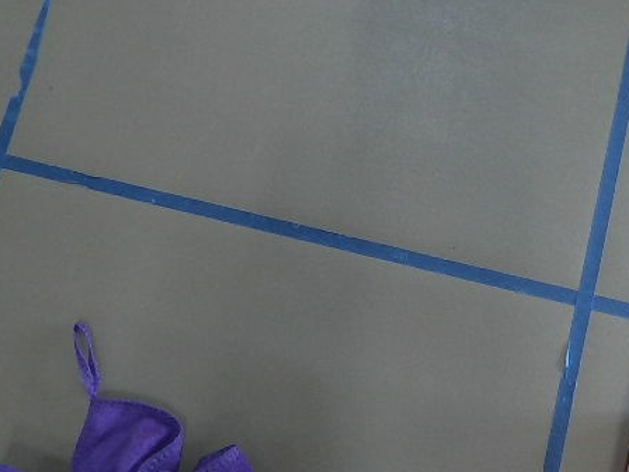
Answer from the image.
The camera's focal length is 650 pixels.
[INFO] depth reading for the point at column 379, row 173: 43.1 cm
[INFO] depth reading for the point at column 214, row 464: 38.1 cm
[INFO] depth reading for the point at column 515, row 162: 42.7 cm
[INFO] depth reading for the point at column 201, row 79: 45.0 cm
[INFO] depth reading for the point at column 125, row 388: 41.8 cm
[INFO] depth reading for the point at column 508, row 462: 39.5 cm
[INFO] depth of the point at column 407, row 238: 42.3 cm
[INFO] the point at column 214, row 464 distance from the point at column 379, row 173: 21.0 cm
